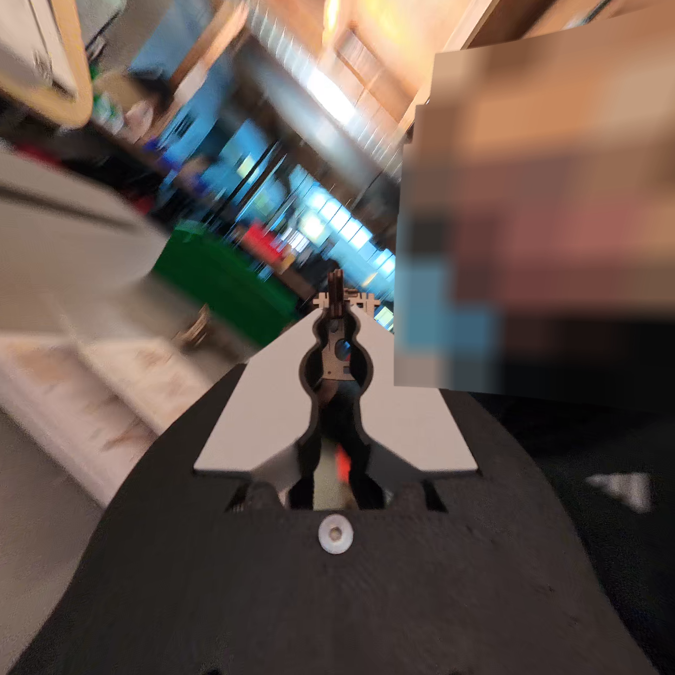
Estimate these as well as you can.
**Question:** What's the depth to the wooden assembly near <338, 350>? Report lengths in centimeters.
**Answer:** 15.0

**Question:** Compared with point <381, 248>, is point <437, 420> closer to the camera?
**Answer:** Yes.

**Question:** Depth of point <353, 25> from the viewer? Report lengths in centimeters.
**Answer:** 316.9

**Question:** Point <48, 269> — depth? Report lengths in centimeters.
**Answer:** 31.4

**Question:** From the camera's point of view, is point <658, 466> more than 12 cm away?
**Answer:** Yes.

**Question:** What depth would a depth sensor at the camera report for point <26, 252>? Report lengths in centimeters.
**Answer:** 31.1

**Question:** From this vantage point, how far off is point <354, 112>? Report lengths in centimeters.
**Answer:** 346.9

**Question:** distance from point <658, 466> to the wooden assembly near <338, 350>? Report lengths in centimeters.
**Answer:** 25.7

